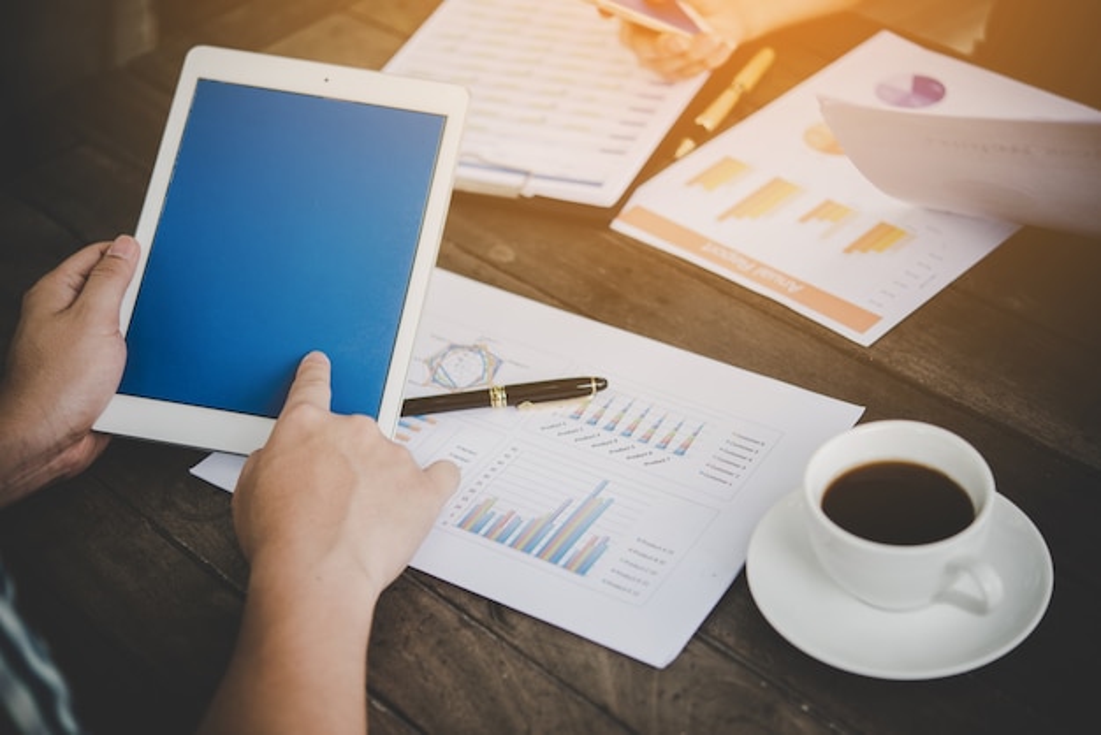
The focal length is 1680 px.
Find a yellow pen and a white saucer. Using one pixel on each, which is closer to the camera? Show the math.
Yellow pen: at (730, 97), depth ≈ 106.8 cm
White saucer: at (883, 630), depth ≈ 76.2 cm
Compare the depths: 76.2 < 106.8
Answer: white saucer
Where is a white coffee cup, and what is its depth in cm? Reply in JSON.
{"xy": [906, 560], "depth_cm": 72.8}
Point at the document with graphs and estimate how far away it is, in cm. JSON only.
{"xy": [597, 466], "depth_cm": 85.9}
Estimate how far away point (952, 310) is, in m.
0.937
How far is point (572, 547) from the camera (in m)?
0.822
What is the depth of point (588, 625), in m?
0.790
